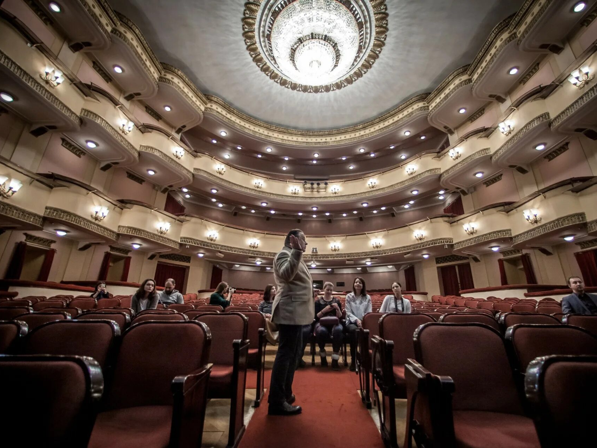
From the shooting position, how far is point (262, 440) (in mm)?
1735

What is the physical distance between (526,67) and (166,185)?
1503 centimetres

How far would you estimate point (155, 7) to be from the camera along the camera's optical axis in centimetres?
916

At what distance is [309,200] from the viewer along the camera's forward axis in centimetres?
1384

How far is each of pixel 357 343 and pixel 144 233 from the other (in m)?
8.81

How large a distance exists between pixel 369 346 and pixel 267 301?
8.33 ft

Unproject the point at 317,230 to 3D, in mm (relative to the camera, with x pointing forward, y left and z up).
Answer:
(15542, -1223, -411)

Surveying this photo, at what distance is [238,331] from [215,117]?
12.6 m

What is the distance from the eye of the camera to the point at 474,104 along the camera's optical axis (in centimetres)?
1068

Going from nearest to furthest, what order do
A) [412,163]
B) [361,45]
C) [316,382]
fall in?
[316,382]
[361,45]
[412,163]

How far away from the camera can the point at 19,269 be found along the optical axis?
708 centimetres

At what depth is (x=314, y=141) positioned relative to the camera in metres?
14.8

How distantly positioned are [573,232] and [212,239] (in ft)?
40.7

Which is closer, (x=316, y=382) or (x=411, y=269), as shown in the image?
(x=316, y=382)

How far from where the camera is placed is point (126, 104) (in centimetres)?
1051

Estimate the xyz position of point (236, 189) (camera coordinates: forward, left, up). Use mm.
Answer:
(12994, 3063, 1735)

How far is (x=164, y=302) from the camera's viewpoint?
484cm

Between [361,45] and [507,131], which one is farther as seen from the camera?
[361,45]

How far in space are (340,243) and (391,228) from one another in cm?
279

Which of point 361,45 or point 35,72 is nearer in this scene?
point 35,72

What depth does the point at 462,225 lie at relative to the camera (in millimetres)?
9583

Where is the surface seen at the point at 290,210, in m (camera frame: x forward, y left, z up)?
(15.11, 0.44, 0.79)

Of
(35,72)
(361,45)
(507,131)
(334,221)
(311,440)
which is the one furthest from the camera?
(334,221)
